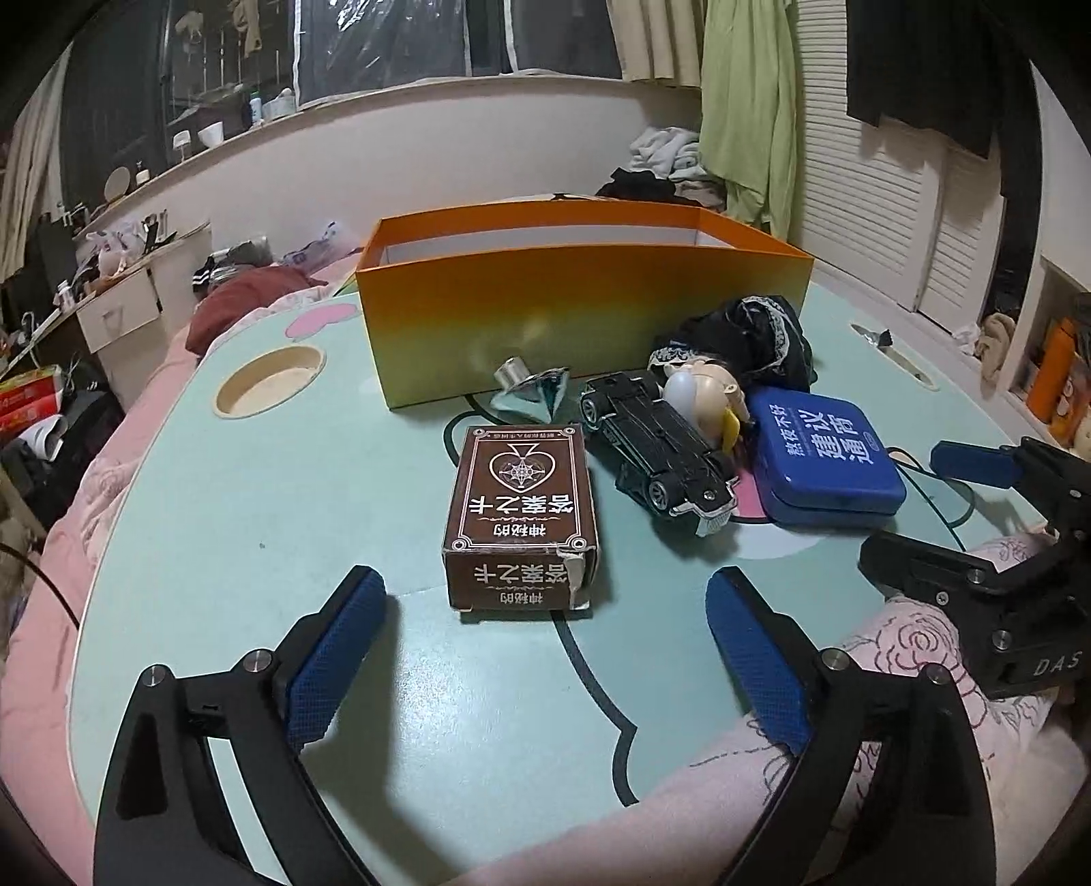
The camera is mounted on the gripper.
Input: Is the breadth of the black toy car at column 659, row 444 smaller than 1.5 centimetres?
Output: No
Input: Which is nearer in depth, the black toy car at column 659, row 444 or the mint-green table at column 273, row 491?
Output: The closer one is the black toy car.
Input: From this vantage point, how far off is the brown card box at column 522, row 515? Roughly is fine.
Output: The camera is 11 centimetres from the brown card box at column 522, row 515.
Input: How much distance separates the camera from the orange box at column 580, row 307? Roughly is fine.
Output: I'd say 17 centimetres.
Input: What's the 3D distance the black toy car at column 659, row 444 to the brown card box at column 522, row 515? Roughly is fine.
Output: Best guess: 5 centimetres.
